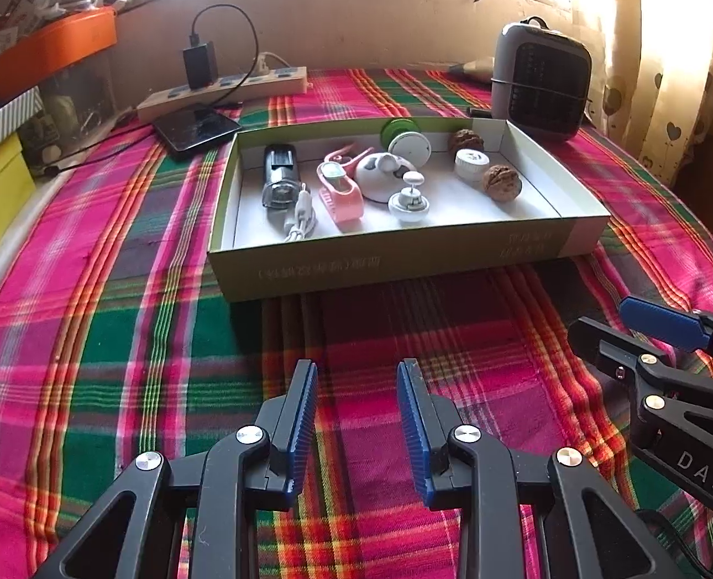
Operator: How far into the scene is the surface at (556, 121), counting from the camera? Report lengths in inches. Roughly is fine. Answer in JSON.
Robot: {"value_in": 12}
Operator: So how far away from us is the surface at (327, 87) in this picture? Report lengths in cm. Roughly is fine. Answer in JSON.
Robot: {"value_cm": 43}
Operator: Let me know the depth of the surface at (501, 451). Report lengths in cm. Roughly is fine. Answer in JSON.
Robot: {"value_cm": 7}
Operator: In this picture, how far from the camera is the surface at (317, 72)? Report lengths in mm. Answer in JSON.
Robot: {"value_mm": 488}
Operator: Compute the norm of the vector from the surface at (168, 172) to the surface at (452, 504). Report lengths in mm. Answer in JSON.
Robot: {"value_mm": 322}
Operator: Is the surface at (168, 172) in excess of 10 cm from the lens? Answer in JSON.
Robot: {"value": true}
